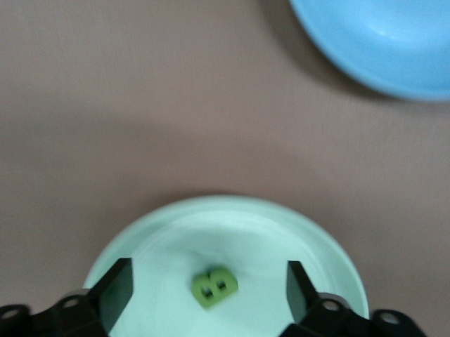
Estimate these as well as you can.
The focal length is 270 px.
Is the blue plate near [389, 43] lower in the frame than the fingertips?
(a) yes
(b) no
b
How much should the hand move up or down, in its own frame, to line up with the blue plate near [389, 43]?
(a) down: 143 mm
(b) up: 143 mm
b
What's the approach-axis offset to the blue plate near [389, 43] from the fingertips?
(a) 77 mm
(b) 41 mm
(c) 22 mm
c
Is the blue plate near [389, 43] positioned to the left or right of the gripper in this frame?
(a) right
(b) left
a
